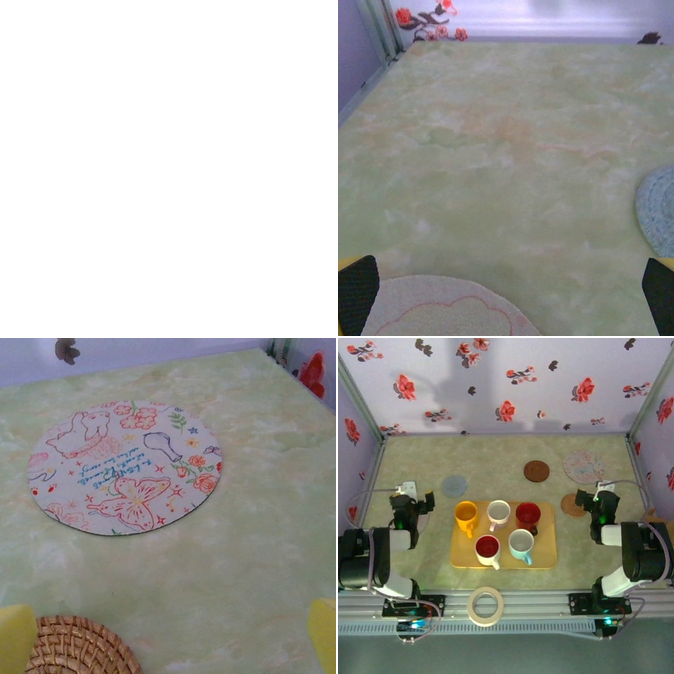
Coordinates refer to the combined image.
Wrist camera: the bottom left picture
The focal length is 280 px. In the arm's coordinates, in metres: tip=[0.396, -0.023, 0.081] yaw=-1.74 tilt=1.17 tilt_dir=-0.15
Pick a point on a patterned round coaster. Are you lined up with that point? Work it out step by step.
Patterned round coaster: pixel (125, 465)
Where the gripper would land, going straight down: (178, 663)
Error right in the image ≈ -0.041 m
Error up in the image ≈ 0.154 m
Image right, in the arm's axes = (cos(yaw), sin(yaw)) = (cos(-1.74), sin(-1.74)) = (-0.168, -0.986)
Image up, in the arm's axes = (-sin(yaw), cos(yaw)) = (0.986, -0.168)
Move = error right * image right + error up * image up = -0.041 * (-0.168, -0.986) + 0.154 * (0.986, -0.168) = (0.159, 0.015) m
Goal = tip + move = (0.396, -0.023) + (0.159, 0.015) = (0.555, -0.008) m
Distance to move = sqrt(0.159^2 + 0.015^2) = 0.160 m
Lined up (within 0.02 m)? 0.160 >= 0.02, so no
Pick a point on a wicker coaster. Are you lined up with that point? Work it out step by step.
Wicker coaster: pixel (79, 648)
Where the gripper would land, going straight down: (178, 663)
Error right in the image ≈ -0.053 m
Error up in the image ≈ 0.007 m
Image right, in the arm's axes = (cos(yaw), sin(yaw)) = (cos(-1.74), sin(-1.74)) = (-0.168, -0.986)
Image up, in the arm's axes = (-sin(yaw), cos(yaw)) = (0.986, -0.168)
Move = error right * image right + error up * image up = -0.053 * (-0.168, -0.986) + 0.007 * (0.986, -0.168) = (0.016, 0.051) m
Goal = tip + move = (0.396, -0.023) + (0.016, 0.051) = (0.412, 0.028) m
Distance to move = sqrt(0.016^2 + 0.051^2) = 0.053 m
Lined up (within 0.02 m)? 0.053 >= 0.02, so no
